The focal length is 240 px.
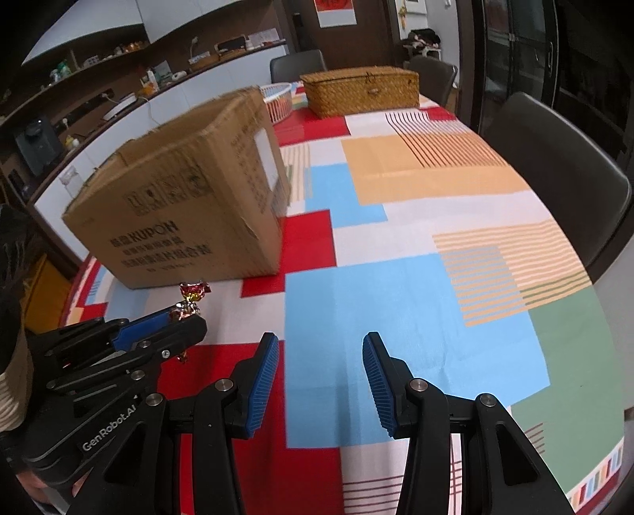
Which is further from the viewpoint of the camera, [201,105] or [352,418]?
[201,105]

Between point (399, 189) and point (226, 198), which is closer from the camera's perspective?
point (226, 198)

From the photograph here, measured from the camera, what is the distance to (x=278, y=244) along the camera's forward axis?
0.786 ft

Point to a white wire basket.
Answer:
(277, 99)

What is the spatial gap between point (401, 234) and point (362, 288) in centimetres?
7.5

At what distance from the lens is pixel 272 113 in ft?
1.525

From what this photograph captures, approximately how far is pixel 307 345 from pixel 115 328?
0.481 feet

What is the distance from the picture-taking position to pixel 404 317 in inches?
7.49

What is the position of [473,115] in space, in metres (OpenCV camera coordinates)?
(1.168, -1.208, 1.306)

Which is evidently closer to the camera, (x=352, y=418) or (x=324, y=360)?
(x=352, y=418)

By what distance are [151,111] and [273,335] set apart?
1800mm

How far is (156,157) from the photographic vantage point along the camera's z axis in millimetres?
118

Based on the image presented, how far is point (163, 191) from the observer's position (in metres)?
0.142

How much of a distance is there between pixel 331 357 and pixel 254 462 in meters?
0.107

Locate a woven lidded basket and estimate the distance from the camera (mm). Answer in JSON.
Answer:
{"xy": [361, 95], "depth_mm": 422}

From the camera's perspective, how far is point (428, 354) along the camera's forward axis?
16.8 cm

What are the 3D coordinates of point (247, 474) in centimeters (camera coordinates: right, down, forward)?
(-5.6, 15.5, 13.4)

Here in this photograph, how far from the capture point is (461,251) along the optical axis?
8.44 inches

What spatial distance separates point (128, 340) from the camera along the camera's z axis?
0.377 feet
